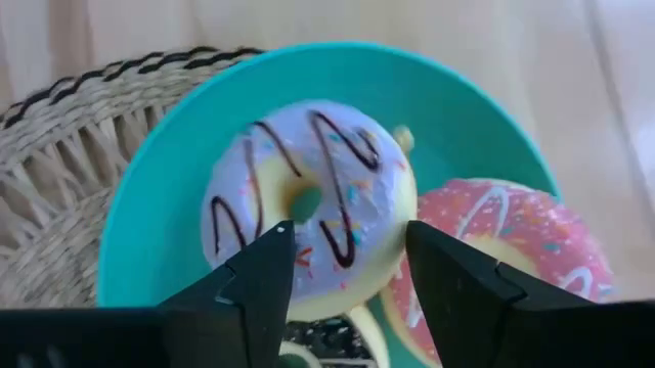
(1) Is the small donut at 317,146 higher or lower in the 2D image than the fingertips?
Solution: higher
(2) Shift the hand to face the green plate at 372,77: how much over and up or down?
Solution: 1.1 cm to the right, then 4.7 cm up
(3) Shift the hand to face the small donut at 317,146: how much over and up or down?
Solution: 1.3 cm to the left, then 2.6 cm up
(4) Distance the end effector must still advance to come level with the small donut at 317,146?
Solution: around 1.8 cm
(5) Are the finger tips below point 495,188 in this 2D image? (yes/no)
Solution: yes
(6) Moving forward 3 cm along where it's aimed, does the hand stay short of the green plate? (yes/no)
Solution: yes
